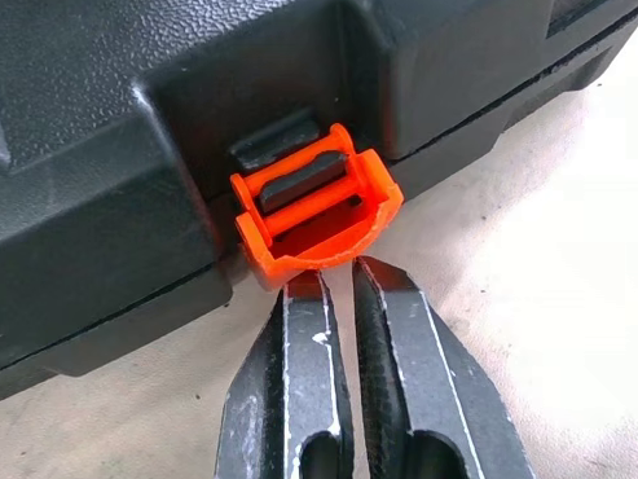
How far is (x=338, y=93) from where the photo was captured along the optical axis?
0.310 feet

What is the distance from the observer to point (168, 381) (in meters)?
0.121

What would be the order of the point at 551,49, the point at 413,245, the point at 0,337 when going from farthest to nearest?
1. the point at 413,245
2. the point at 551,49
3. the point at 0,337

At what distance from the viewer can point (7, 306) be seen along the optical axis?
78mm

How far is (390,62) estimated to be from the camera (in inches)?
3.15

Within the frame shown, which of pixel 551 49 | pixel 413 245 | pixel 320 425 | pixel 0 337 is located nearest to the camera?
pixel 320 425

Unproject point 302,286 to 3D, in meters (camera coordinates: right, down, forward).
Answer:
(-0.003, 0.008, 0.084)

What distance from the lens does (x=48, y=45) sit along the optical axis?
0.079m

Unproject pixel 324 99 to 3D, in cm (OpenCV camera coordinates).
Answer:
(0.1, -2.6, 9.3)

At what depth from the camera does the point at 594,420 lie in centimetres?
11.0

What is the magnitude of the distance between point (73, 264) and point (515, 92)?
0.092 metres

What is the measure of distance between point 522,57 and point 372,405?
2.77 inches

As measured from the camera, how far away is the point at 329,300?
82 millimetres

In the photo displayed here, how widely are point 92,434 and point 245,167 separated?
7.4 centimetres

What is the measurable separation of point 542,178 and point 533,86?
3.3 cm

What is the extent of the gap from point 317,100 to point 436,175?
0.043m

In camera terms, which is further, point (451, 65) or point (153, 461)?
point (153, 461)

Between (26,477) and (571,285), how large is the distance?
132 mm

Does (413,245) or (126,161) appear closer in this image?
(126,161)

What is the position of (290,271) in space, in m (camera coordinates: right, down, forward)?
(-0.005, 0.006, 0.092)

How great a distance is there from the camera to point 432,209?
134mm

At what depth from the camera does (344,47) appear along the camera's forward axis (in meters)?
0.086
